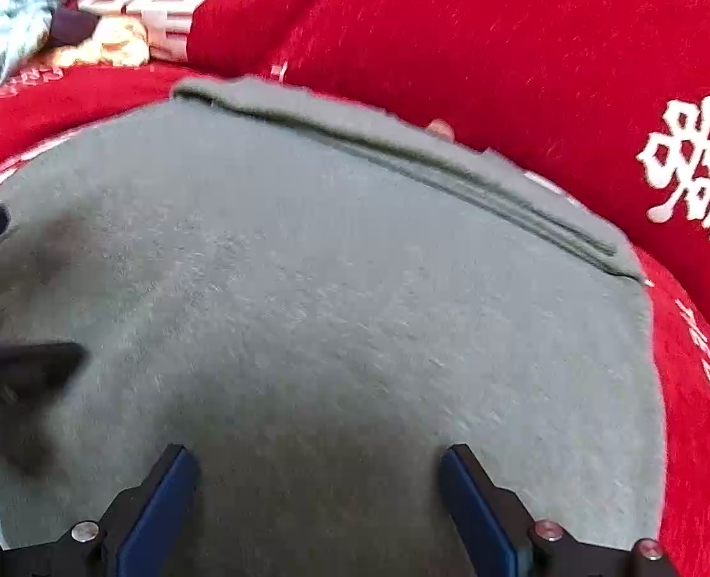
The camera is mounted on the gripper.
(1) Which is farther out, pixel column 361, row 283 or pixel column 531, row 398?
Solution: pixel column 361, row 283
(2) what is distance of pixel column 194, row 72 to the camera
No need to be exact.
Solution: approximately 22 inches
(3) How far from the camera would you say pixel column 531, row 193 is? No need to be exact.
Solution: approximately 10 inches
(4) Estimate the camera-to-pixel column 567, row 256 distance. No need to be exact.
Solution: approximately 9 inches
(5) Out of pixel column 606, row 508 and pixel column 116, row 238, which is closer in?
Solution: pixel column 606, row 508
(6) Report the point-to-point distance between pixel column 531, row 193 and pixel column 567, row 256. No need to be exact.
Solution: approximately 2 inches
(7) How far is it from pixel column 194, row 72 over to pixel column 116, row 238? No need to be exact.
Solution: approximately 22 inches
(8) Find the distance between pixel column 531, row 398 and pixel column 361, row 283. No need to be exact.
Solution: approximately 3 inches
